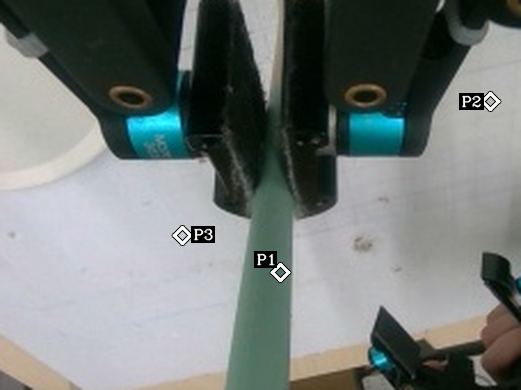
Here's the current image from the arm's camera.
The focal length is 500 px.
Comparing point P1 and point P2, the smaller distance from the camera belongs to point P1.
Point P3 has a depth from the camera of 38.9 cm.
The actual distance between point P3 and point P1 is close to 31.1 cm.
